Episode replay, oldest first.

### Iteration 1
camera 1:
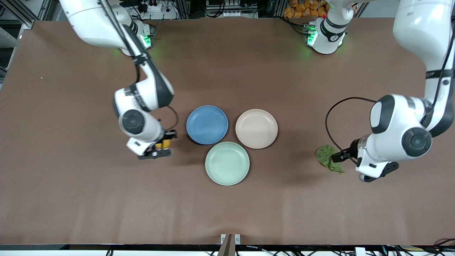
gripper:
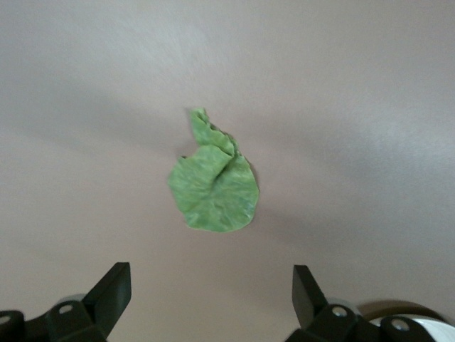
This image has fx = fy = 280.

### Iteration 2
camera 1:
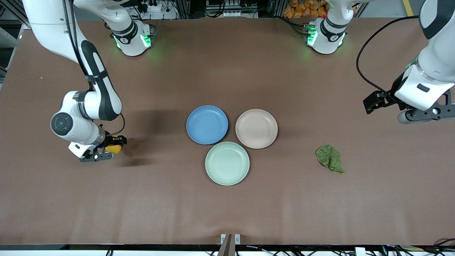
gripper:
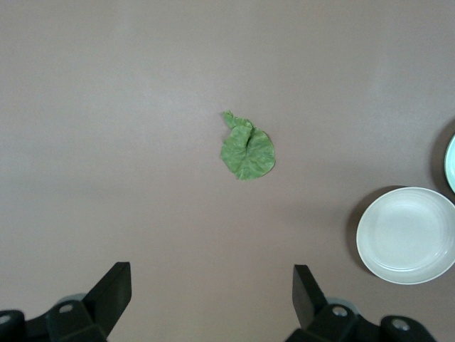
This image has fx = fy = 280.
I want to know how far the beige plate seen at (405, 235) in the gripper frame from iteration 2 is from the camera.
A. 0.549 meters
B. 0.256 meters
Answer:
A. 0.549 meters
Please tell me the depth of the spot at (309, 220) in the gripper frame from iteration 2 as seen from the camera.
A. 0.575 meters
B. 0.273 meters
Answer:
A. 0.575 meters
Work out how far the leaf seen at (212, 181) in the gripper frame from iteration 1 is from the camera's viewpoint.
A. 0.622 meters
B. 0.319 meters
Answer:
B. 0.319 meters
